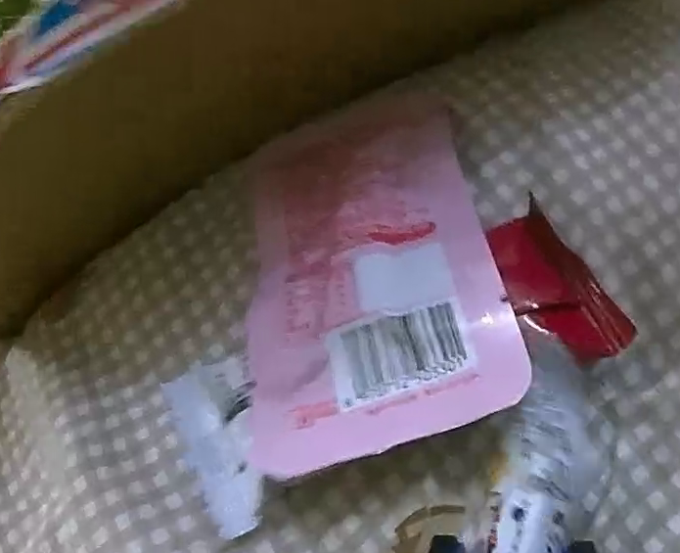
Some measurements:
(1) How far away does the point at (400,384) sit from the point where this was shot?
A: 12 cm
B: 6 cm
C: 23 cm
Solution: A
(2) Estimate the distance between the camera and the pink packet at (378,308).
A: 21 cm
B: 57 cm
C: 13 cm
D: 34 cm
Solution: C
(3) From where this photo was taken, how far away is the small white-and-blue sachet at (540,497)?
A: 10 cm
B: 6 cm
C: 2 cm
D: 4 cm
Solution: A
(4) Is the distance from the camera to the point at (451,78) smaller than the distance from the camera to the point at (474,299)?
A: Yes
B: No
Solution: B
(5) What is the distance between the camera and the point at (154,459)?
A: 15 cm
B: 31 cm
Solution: A
